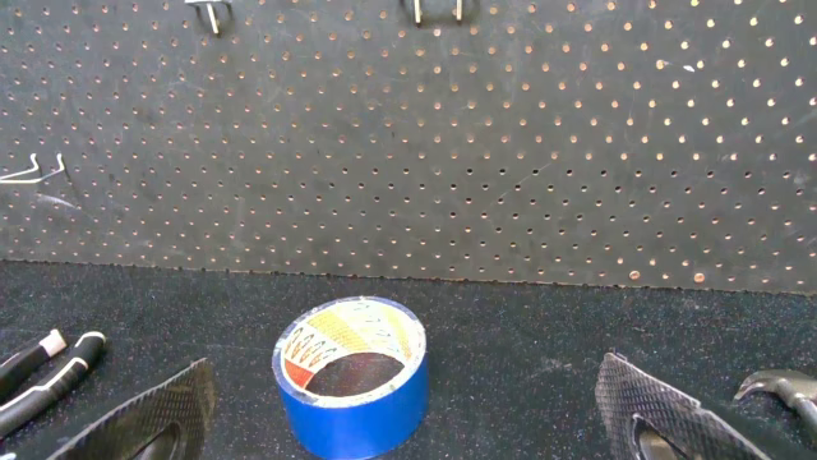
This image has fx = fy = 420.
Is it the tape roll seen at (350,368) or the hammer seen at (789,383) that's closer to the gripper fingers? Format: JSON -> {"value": "tape roll"}
